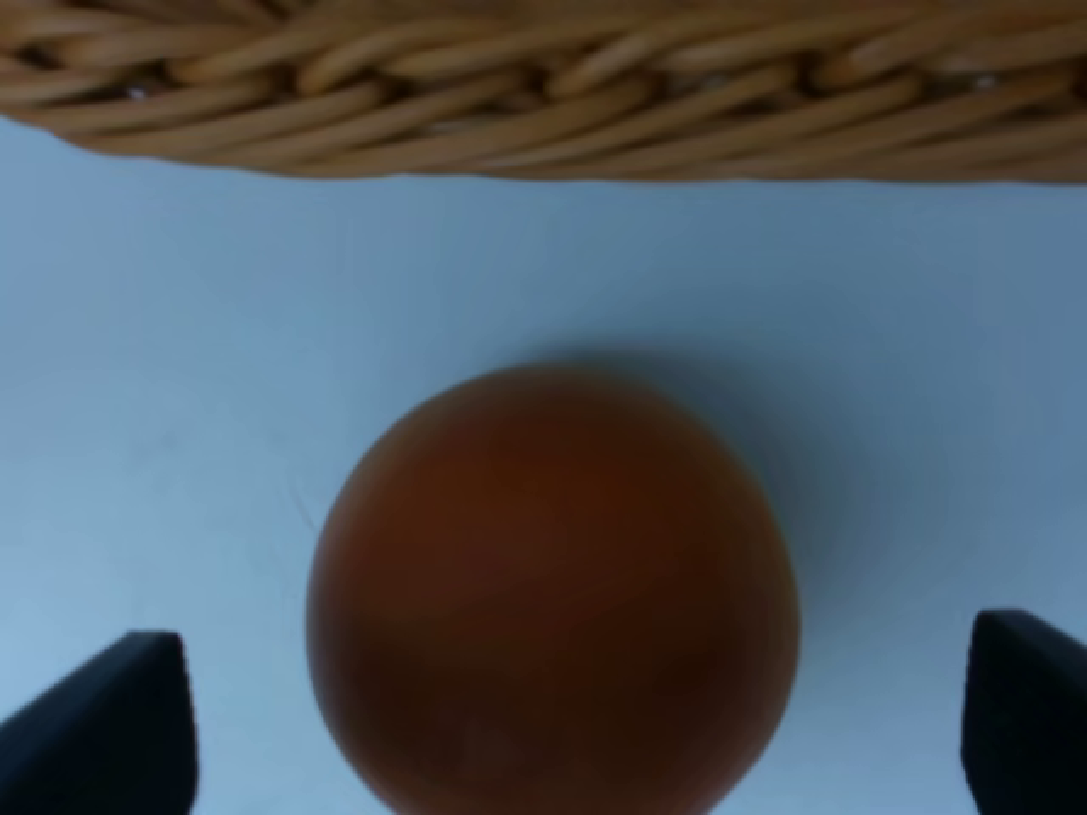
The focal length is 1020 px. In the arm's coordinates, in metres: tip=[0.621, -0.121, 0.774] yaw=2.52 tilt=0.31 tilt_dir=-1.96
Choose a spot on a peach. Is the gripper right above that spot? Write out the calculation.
Peach: at (552, 584)
Going straight down, the gripper lands at: (580, 677)
Error right in the picture ≈ -0.003 m
Error up in the picture ≈ 0.011 m
Picture right, in the arm's axes = (cos(yaw), sin(yaw)) = (cos(2.52), sin(2.52)) = (-0.813, 0.582)
Picture up, in the arm's axes = (-sin(yaw), cos(yaw)) = (-0.582, -0.813)
Move = error right * picture right + error up * picture up = -0.003 * (-0.813, 0.582) + 0.011 * (-0.582, -0.813) = (-0.004, -0.011) m
Target = tip + move = (0.621, -0.121) + (-0.004, -0.011) = (0.617, -0.132) m
Distance to move = sqrt((-0.004)^2 + (-0.011)^2) = 0.012 m
Lined up (within 0.02 m)? 0.012 < 0.02, so yes
